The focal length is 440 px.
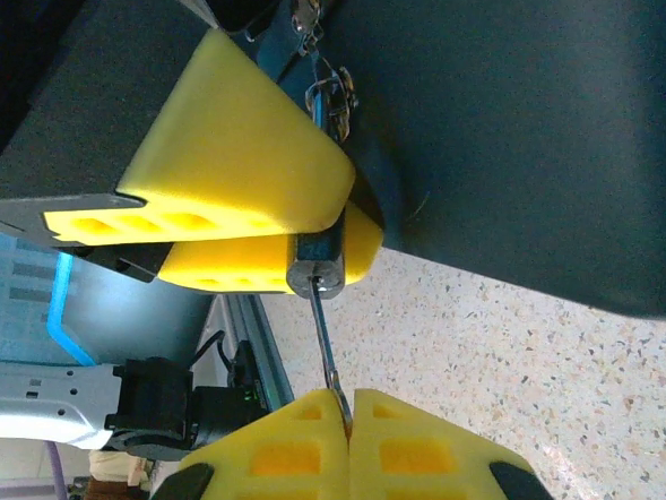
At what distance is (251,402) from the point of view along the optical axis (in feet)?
1.552

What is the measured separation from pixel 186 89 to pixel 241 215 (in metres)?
0.023

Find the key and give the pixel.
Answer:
(328, 359)

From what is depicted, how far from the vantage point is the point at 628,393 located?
0.165 metres

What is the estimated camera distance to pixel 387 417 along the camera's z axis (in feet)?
0.257

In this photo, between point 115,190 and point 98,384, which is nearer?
point 115,190

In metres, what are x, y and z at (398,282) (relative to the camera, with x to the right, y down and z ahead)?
(0.046, 0.023, 0.309)

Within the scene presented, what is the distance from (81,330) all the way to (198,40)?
0.775m

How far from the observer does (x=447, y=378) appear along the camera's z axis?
0.250 meters

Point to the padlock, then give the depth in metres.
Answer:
(317, 269), 0.090 metres

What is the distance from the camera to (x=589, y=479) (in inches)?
6.71

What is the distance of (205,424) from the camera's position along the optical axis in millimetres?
441

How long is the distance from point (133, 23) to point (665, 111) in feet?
0.280

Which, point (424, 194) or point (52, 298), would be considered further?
point (52, 298)

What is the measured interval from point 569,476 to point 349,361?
18.7 centimetres

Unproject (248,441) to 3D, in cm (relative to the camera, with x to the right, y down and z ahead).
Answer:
(-1.3, 3.0, 7.0)

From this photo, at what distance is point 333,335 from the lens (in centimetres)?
37.7

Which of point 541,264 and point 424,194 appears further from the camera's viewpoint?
point 424,194

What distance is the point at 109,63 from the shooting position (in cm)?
8.1
